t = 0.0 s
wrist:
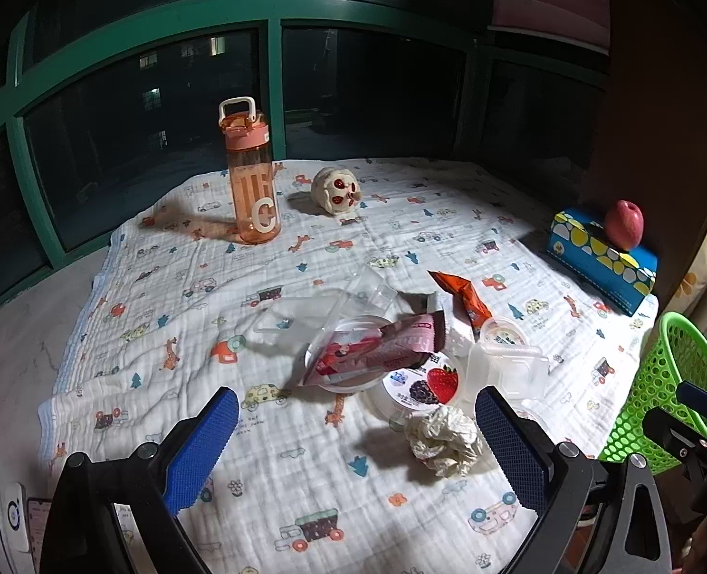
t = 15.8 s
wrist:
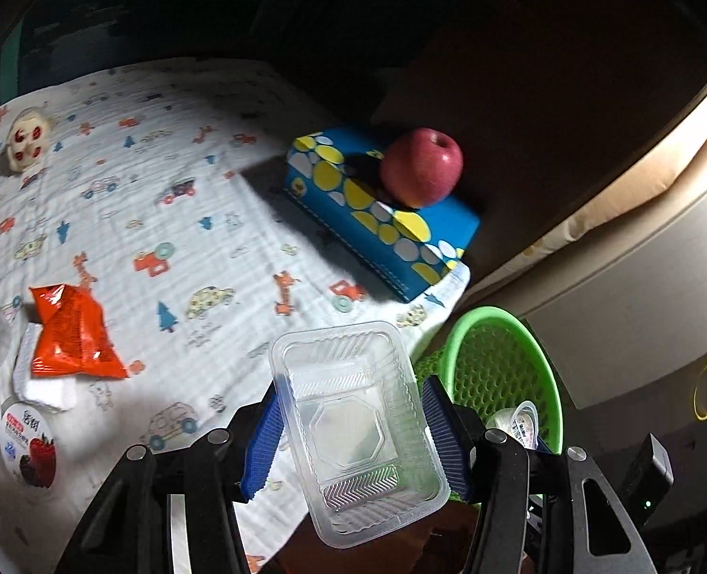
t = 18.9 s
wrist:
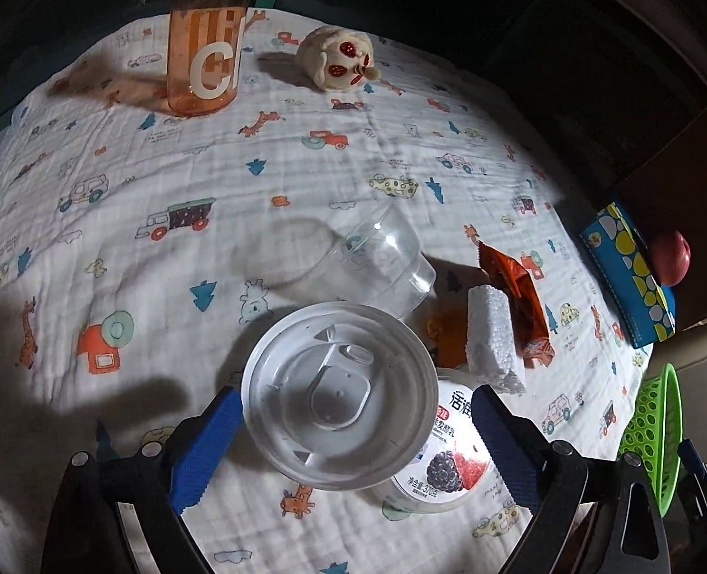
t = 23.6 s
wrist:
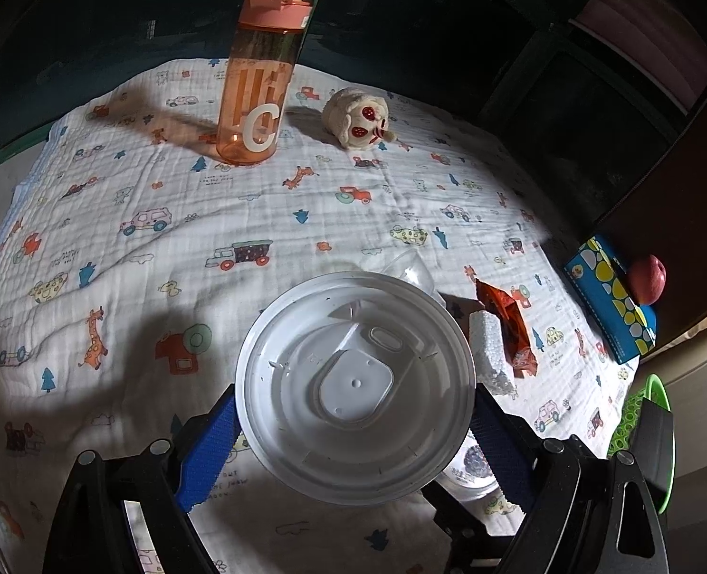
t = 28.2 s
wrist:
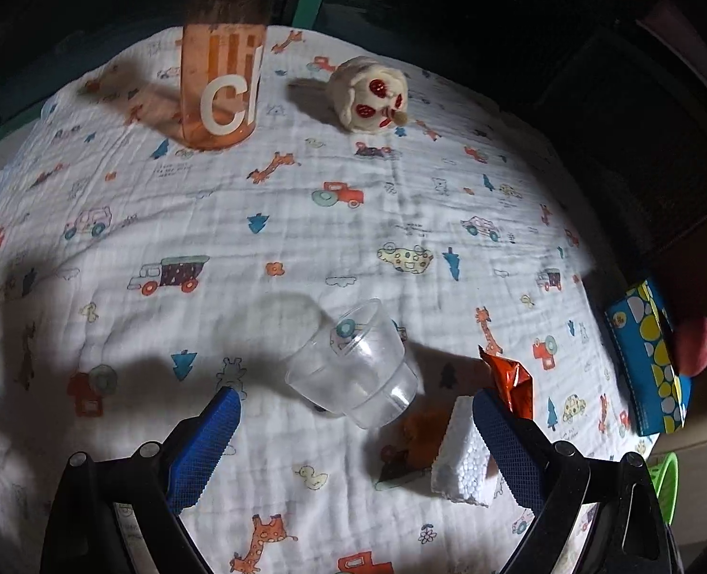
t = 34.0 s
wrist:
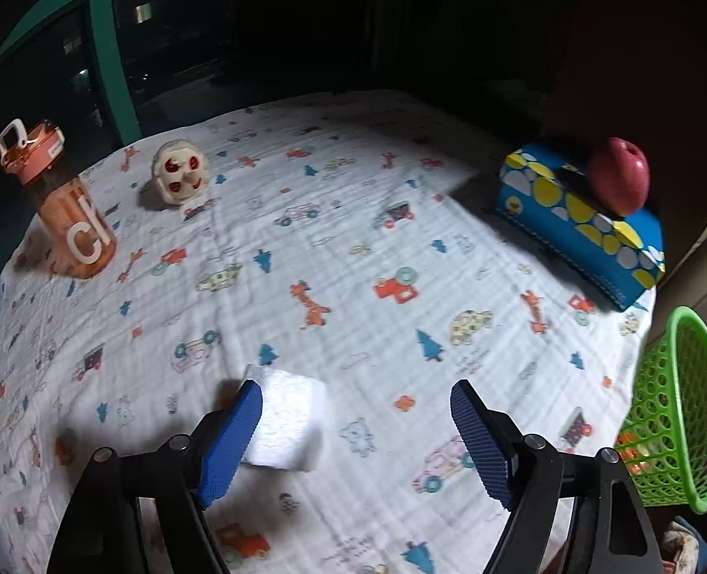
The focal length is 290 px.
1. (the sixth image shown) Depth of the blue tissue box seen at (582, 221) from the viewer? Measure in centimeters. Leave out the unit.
23.3
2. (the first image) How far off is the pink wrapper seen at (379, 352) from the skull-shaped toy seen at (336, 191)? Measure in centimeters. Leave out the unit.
35.5
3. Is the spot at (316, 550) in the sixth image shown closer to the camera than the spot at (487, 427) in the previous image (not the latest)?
no
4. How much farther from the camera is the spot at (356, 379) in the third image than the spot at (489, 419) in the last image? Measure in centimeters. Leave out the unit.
6.4
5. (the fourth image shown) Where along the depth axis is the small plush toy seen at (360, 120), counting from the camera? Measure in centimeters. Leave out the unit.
33.5
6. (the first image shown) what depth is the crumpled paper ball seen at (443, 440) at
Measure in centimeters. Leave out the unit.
18.8
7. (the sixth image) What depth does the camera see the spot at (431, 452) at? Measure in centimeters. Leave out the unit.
17.4
